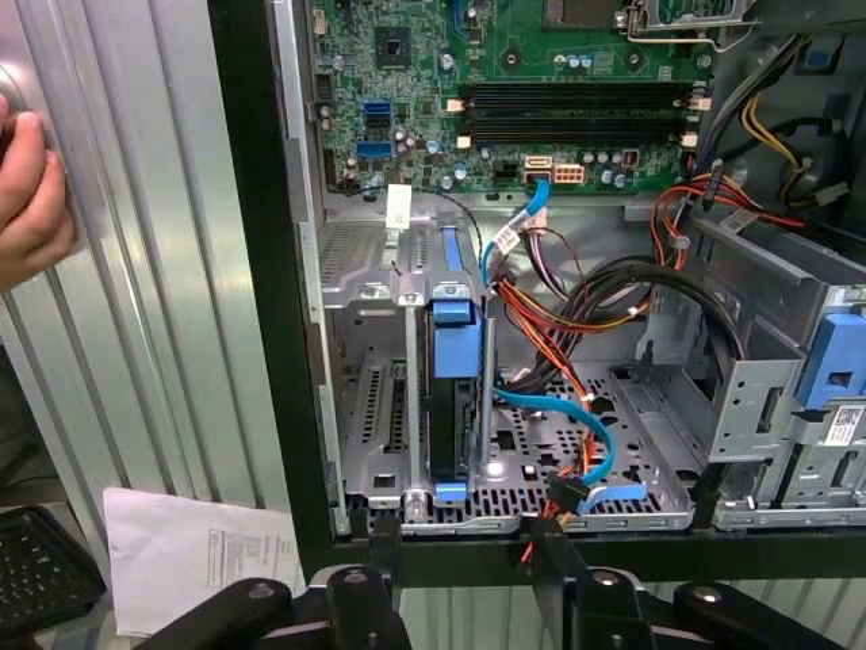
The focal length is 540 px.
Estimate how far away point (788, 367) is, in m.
0.253
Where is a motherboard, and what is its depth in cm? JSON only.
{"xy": [452, 95], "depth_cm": 33.0}
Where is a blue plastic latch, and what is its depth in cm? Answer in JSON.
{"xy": [834, 373], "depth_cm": 25.1}
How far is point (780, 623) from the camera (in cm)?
9.2
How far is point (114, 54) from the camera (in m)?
0.336
